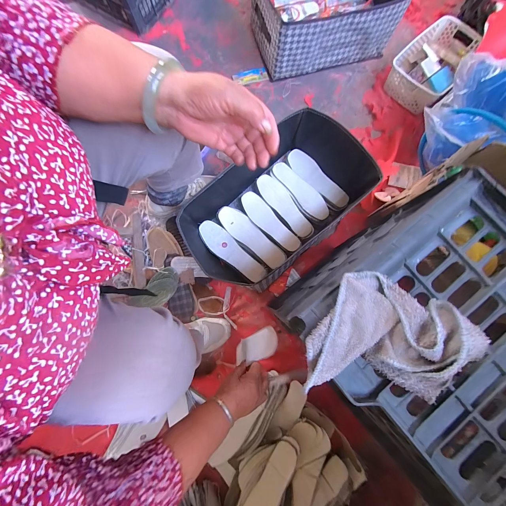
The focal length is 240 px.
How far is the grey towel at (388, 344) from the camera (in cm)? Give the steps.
Endpoints: (304, 342), (489, 342)
True span ≈ 16.8 cm
Span in the image = 489 - 304 = 185 px
Depth = focal length × true span / span in the image = 240 × 16.8 / 185 = 21.8 cm
